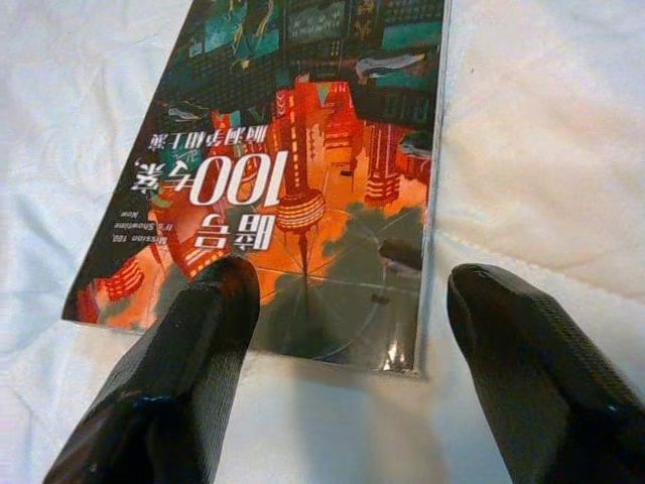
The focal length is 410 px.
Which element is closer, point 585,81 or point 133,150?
point 585,81

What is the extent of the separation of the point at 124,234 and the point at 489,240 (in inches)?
5.67

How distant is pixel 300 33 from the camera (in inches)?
7.36

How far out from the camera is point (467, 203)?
130 millimetres

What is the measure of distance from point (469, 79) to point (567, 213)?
0.205 ft

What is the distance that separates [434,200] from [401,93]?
46 millimetres

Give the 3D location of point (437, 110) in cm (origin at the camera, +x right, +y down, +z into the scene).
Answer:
(4.2, -4.5, 14.6)

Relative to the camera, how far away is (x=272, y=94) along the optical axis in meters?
0.178

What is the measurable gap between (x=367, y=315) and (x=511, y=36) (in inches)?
4.63

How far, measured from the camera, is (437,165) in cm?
14.0

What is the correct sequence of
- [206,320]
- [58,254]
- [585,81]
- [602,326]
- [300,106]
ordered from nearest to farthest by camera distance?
1. [206,320]
2. [602,326]
3. [585,81]
4. [300,106]
5. [58,254]

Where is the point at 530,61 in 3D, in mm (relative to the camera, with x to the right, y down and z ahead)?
(75, -62, 145)

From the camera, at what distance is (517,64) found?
0.480 ft

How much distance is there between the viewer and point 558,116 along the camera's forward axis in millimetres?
133

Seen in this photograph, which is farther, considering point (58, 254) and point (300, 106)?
point (58, 254)

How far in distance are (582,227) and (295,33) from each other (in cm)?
14.5

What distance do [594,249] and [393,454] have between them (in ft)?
0.260

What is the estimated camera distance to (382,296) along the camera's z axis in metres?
0.122

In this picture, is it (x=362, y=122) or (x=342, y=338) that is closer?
(x=342, y=338)

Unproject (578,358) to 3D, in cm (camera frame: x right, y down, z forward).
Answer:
(4.0, 1.9, 6.3)

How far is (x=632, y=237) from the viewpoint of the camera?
112mm

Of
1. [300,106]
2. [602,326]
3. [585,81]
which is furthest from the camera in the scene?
[300,106]

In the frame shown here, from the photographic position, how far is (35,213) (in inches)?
9.09
